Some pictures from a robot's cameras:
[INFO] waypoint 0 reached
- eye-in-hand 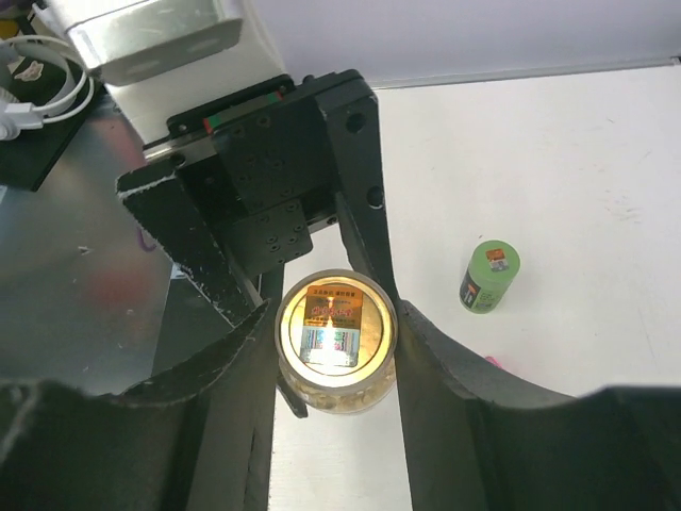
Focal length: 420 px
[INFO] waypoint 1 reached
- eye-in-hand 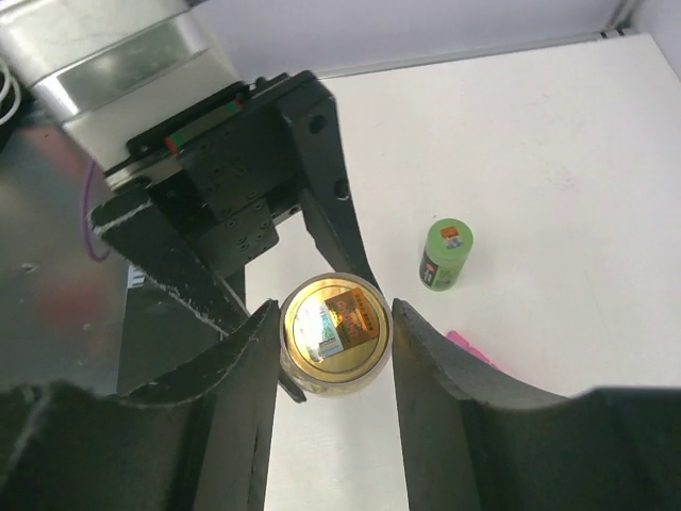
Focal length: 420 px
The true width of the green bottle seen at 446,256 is 2 inches.
